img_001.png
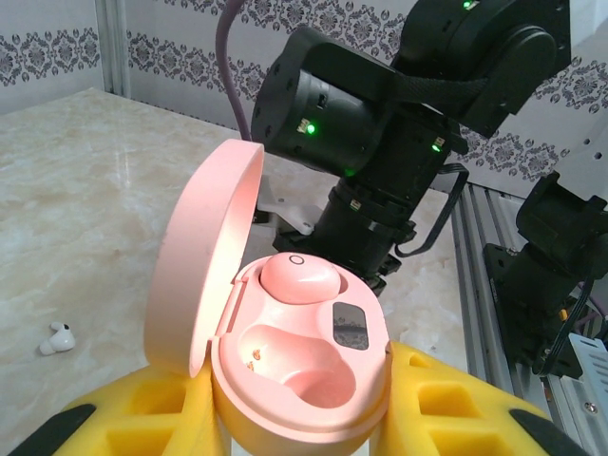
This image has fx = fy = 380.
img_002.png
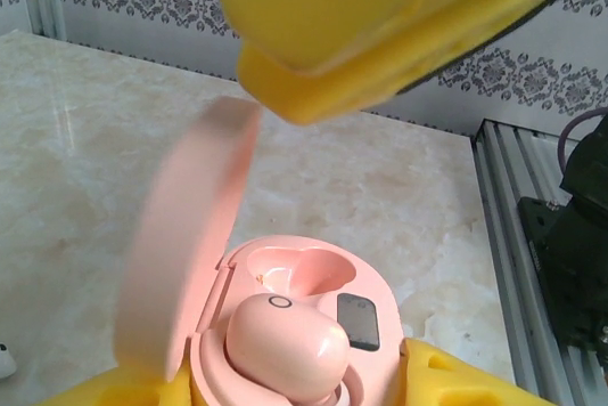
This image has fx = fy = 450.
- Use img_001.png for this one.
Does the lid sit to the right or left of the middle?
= left
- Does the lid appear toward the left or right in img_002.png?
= left
